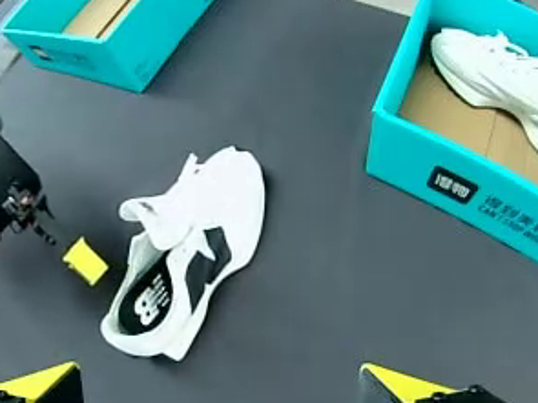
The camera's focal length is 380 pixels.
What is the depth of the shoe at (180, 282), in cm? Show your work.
Actual size ≈ 23.6 cm
Edges: (168, 356), (200, 165)
Apparent size = sqrt((200 - 168)^2 + (356 - 165)^2) = 194 px
Distance = focal length * actual size / apparent size = 380 * 23.6 / 194 = 46.2 cm
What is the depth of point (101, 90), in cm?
66.8
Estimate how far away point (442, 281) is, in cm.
41.2
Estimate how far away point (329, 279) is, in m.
0.454
